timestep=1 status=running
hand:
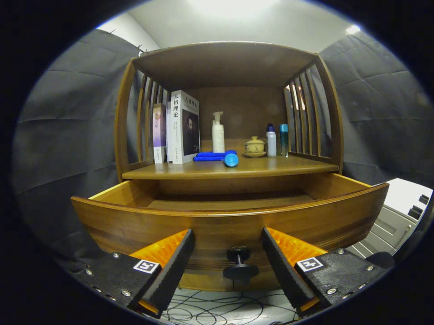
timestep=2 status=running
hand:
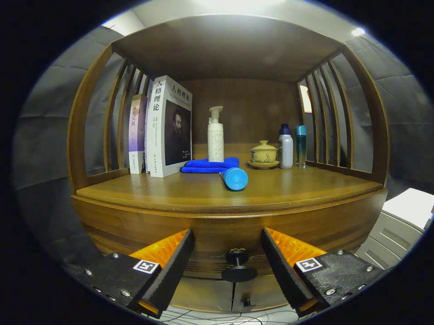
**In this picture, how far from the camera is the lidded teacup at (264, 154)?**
14.1 inches

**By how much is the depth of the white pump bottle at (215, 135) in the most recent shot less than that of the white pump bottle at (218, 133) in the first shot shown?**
5.4 inches

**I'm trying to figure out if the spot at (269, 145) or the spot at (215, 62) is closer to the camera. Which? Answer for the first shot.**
the spot at (215, 62)

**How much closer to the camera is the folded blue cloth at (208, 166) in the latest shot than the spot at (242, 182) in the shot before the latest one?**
4.5 inches

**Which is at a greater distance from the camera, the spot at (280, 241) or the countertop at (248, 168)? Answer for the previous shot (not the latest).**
the countertop at (248, 168)

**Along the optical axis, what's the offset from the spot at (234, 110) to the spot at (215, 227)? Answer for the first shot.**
-18.2 inches

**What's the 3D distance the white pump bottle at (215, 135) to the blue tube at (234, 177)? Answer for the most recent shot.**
8.5 inches

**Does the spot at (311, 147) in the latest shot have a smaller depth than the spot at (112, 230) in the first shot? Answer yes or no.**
no

